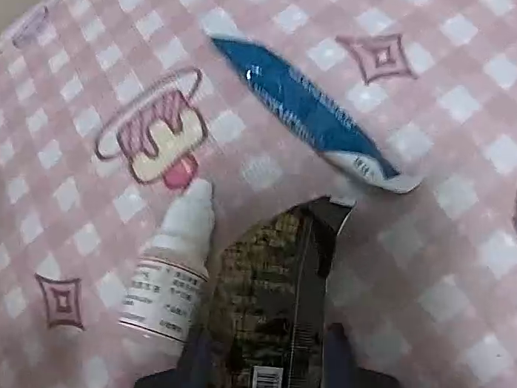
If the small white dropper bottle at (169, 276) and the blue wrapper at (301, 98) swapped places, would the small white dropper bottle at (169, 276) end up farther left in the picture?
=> No
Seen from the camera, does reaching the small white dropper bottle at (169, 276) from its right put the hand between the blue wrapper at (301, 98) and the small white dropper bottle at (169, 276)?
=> Yes
